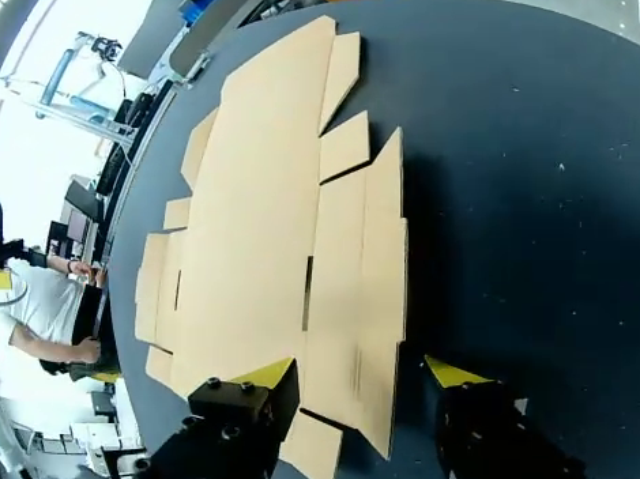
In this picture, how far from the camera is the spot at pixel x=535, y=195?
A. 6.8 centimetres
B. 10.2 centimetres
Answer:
B. 10.2 centimetres
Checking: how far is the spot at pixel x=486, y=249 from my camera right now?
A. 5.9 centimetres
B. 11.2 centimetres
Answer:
B. 11.2 centimetres
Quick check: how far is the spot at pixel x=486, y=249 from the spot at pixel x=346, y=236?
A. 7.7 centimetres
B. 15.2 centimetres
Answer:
A. 7.7 centimetres
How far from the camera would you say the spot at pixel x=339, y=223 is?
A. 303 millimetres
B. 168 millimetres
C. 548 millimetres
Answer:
B. 168 millimetres
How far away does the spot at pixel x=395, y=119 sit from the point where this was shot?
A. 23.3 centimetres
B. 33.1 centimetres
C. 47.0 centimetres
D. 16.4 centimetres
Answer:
D. 16.4 centimetres
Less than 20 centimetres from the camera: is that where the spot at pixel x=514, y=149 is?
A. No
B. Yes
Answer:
B. Yes
